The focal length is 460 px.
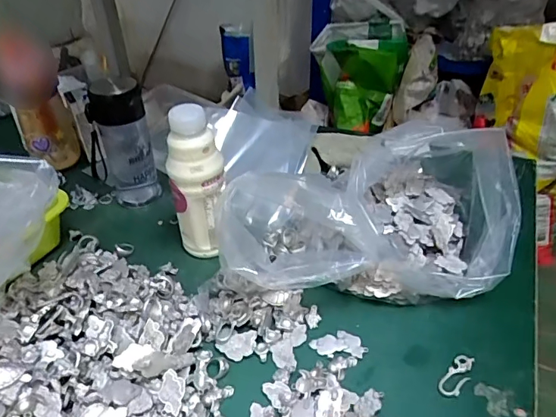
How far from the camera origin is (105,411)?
401 mm

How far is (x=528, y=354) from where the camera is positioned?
18.54 inches

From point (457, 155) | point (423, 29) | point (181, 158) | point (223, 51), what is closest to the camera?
point (181, 158)

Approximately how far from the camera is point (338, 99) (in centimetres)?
183.4

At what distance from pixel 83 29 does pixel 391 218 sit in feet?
7.091

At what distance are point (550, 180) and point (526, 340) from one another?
4.177ft

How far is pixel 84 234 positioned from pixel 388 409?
433mm

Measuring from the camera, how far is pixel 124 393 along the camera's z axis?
412mm

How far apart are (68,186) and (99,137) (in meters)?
0.157

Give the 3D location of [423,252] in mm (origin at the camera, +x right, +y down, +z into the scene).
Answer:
(172, 52, 544)

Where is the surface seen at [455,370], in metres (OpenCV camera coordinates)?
(0.176, 0.160, 0.458)

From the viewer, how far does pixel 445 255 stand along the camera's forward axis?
21.78 inches

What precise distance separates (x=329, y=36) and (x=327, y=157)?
1.221 m

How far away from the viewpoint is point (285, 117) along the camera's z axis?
75.6cm

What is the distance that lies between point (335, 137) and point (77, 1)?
180.6 centimetres

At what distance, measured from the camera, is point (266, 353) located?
48.0 centimetres

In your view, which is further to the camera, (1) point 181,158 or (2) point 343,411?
(1) point 181,158

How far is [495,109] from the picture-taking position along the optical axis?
158.7 centimetres

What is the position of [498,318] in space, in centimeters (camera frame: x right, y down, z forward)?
(24.3, 12.1, 50.9)

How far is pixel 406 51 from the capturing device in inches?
66.66

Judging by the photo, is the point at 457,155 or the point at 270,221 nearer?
the point at 457,155

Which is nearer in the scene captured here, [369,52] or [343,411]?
[343,411]

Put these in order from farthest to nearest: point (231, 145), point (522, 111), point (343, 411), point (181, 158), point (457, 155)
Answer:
point (522, 111)
point (231, 145)
point (457, 155)
point (181, 158)
point (343, 411)
